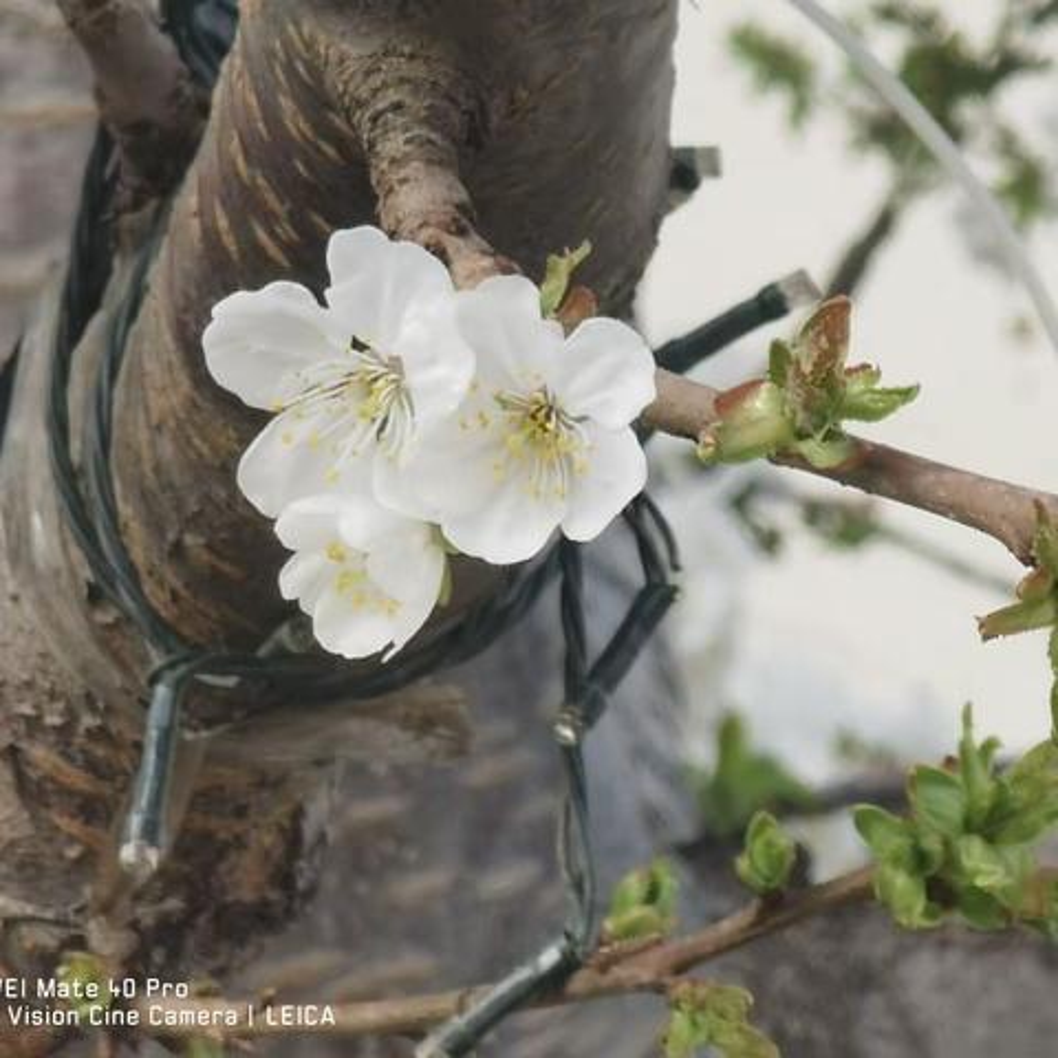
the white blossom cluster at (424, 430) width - 5 centimeters
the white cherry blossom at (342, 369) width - 4 centimeters
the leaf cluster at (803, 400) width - 2 centimeters
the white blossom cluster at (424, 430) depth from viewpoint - 33 centimeters
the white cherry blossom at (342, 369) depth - 35 centimeters
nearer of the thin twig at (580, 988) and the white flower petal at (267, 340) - the white flower petal
